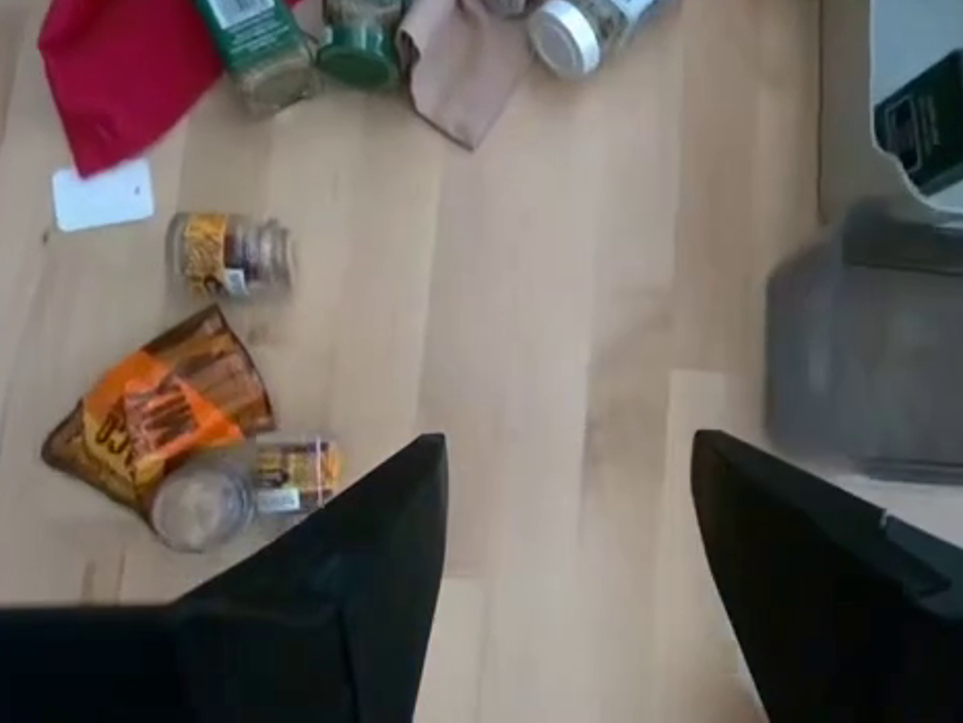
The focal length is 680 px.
Operator: Would the small brown jar near column 228, row 248 go between two walls 7 cm apart?
Robot: Yes.
Operator: Give an estimate of the overall length of the small brown jar near column 228, row 248.
Robot: 5.8 cm.
Operator: Distance of the small brown jar near column 228, row 248 from the lens?
Robot: 32.6 cm.
Operator: The round white cap — depth?
Robot: 36.6 cm.
